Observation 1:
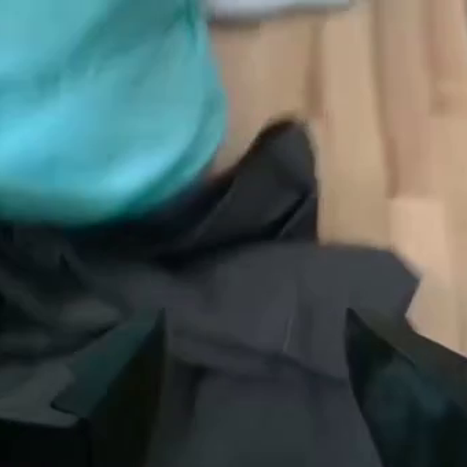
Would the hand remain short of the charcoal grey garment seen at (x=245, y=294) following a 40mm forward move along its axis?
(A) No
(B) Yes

B

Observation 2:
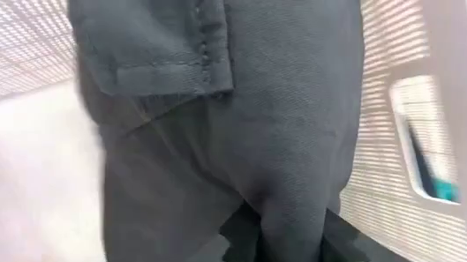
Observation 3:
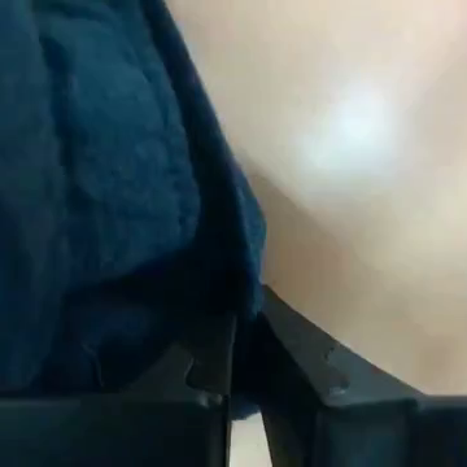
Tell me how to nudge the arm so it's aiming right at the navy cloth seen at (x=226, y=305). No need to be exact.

left 6mm, up 8mm

